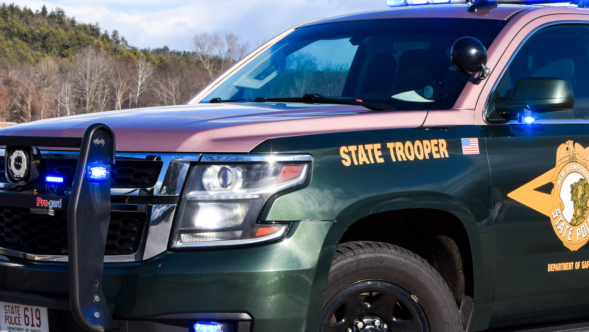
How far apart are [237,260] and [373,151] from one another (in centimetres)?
84

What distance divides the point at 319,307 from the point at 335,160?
64cm

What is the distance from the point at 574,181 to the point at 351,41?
155 cm

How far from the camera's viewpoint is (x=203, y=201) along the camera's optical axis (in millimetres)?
4720

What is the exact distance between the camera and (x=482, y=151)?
541 cm

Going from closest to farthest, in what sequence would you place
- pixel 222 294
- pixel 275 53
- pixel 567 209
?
pixel 222 294
pixel 567 209
pixel 275 53

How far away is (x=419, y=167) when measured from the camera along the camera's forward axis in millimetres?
5185

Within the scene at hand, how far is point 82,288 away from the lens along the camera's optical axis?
4744mm

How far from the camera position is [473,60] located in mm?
5447

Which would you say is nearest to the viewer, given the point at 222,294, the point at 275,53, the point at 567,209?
the point at 222,294

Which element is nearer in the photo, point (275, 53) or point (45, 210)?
point (45, 210)

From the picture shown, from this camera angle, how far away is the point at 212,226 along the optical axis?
4730 mm

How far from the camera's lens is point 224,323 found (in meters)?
4.77

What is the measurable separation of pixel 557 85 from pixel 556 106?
0.39 ft

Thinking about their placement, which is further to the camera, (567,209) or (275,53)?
(275,53)

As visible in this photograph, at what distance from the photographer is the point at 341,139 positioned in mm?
5011

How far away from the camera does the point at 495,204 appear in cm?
542

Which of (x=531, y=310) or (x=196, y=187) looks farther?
(x=531, y=310)

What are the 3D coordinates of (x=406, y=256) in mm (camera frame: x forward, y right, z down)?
(5172, 518, 417)

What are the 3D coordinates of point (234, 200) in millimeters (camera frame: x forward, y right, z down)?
(4713, -247, 144)

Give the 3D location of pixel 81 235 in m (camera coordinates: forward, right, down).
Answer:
(4.69, -0.87, 0.28)

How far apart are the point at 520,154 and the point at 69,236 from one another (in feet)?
7.37

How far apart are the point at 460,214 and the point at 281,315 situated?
107cm
